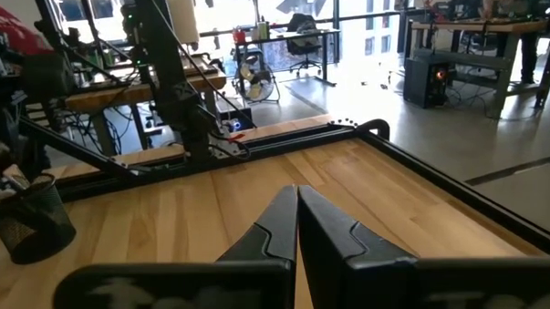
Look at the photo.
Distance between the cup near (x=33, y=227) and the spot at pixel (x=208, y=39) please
approximately 4.27 m
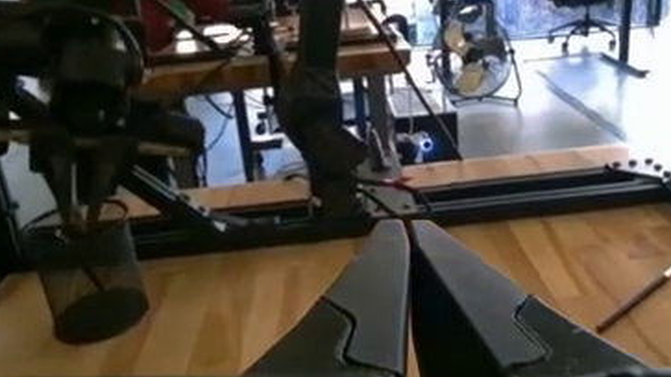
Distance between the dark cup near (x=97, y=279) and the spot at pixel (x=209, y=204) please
approximately 0.25 m
